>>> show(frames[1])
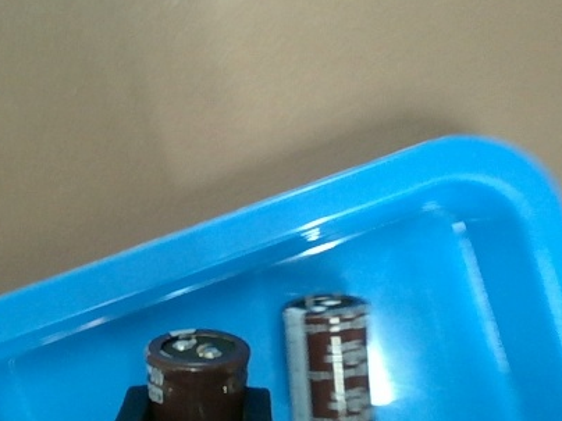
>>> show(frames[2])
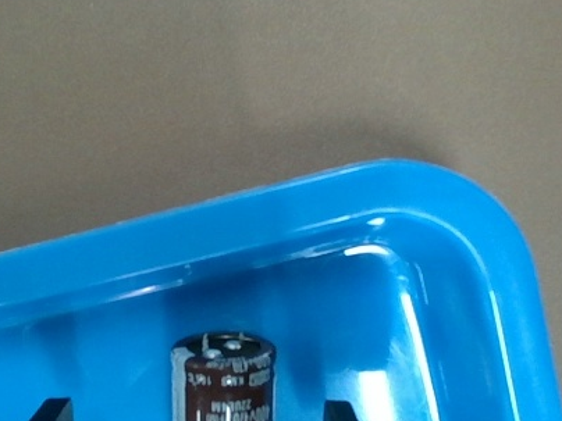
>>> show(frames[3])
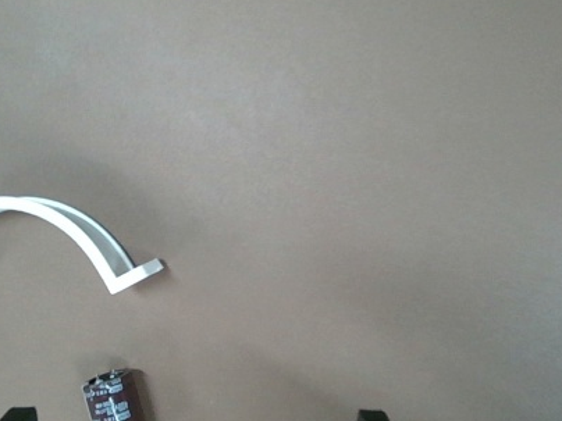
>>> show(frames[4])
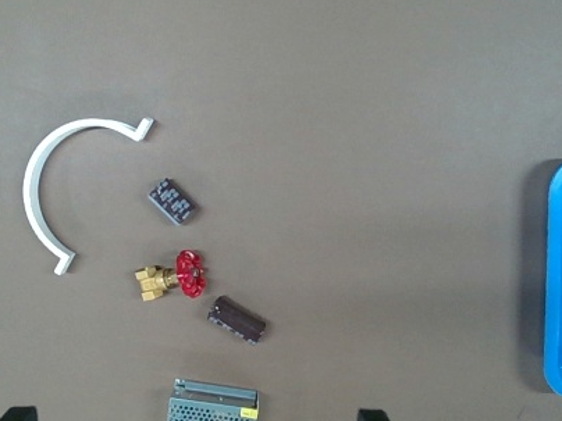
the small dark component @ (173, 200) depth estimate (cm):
56.9
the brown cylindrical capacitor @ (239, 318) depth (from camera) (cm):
59.0
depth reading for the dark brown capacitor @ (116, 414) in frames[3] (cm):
29.2
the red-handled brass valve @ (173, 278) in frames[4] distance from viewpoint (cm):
58.1
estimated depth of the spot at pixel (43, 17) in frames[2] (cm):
16.2
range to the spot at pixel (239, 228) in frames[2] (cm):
13.3
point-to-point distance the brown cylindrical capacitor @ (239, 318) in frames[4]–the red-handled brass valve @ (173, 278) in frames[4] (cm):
8.6
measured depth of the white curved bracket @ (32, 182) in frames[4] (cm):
56.7
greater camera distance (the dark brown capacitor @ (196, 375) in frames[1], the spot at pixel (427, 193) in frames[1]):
spot at pixel (427, 193) in frames[1]
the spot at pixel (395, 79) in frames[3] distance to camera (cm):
29.6
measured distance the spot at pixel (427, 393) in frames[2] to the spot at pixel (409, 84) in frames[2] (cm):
9.5
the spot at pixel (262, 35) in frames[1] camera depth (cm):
20.0
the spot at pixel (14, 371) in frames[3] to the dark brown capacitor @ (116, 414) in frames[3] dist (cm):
8.8
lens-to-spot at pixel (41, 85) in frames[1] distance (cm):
19.3
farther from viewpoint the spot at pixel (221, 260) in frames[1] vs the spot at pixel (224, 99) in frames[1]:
spot at pixel (224, 99) in frames[1]
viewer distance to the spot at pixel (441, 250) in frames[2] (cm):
14.4
